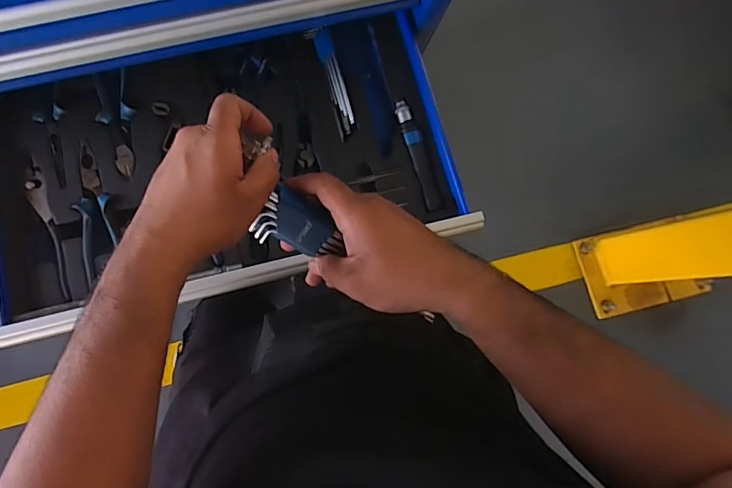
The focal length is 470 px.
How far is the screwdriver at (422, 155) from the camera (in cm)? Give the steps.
Edge pixels: (401, 99), (436, 210)
Actual size across the view ≈ 15.7 cm
Size in pixels = sqrt((436 - 401)^2 + (210 - 99)^2) = 116 px
Distance from the camera = focal length * actual size / size in pixels = 470 * 15.7 / 116 = 63.6 cm
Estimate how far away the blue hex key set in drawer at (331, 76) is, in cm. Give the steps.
Edge pixels: (315, 29), (352, 133)
Actual size across the view ≈ 15.2 cm
Size in pixels = sqrt((352 - 315)^2 + (133 - 29)^2) = 110 px
Distance from the camera = focal length * actual size / size in pixels = 470 * 15.2 / 110 = 64.9 cm
